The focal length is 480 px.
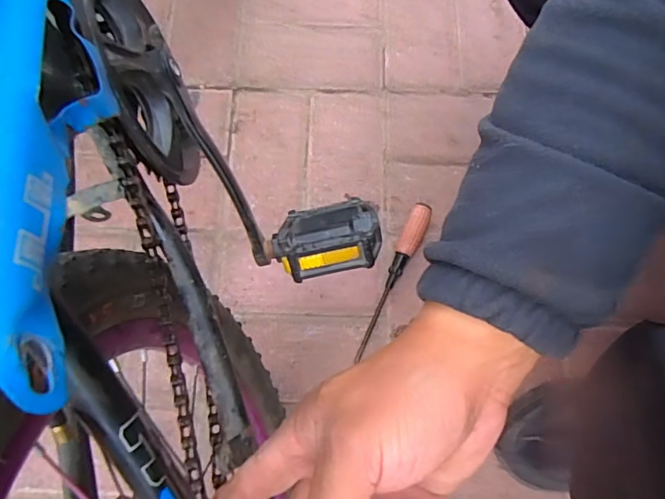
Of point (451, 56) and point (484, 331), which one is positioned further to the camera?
point (451, 56)

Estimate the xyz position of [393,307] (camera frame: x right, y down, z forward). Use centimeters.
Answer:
(7.3, 6.8, 56.2)

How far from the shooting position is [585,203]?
0.21 m

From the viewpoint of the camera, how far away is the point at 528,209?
208 millimetres

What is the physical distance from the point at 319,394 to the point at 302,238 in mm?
177

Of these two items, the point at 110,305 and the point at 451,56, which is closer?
the point at 110,305

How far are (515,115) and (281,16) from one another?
1.725ft

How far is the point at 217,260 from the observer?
1.888 feet

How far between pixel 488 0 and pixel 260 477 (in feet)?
2.22

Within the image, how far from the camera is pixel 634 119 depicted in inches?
8.02

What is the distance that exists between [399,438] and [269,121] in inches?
19.77

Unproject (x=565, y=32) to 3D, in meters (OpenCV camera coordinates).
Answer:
(0.107, -0.099, 0.217)

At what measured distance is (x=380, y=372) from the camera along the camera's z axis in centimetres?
21.8

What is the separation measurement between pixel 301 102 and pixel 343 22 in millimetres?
136

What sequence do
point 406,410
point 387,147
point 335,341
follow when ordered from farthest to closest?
point 387,147
point 335,341
point 406,410

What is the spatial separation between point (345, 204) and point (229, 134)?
275 millimetres

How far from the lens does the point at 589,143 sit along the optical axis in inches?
8.14

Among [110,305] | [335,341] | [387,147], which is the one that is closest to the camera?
[110,305]

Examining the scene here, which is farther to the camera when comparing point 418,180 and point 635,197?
point 418,180

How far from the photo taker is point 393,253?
570 millimetres

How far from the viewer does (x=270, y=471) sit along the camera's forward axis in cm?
24.3

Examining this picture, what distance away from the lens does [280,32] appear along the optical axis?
25.81 inches

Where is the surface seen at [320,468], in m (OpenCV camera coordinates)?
(-0.005, 0.096, 0.208)
